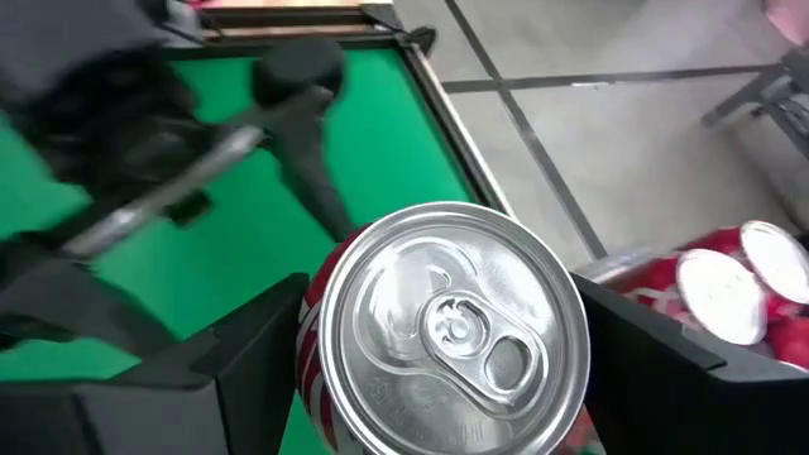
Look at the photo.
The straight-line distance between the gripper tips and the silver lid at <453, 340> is thirty-two millimetres.
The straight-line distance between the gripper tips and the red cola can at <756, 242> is two hundred fifty-six millimetres.
